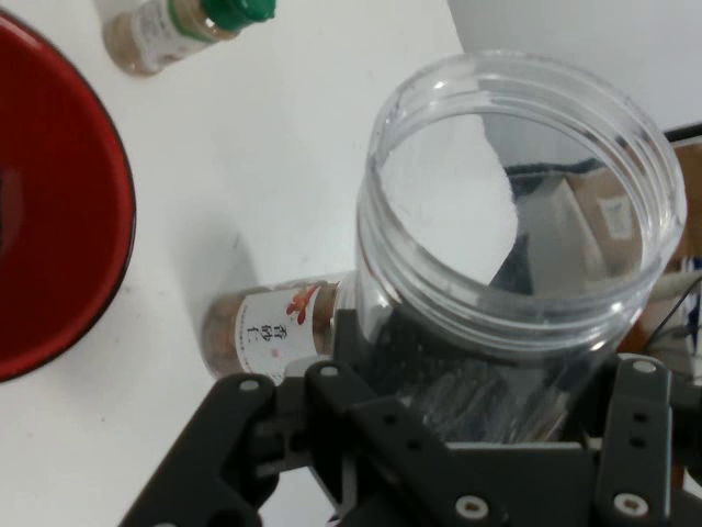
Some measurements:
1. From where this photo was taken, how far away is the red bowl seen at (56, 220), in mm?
Roughly 313 millimeters.
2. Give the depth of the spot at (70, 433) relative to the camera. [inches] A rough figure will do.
Approximately 13 inches.
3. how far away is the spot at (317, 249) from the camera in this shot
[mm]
Its depth is about 510 millimeters.
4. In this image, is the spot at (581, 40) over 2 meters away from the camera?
No.
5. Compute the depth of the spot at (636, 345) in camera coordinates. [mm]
Around 1202 millimeters.
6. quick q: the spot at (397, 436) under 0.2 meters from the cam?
Yes.
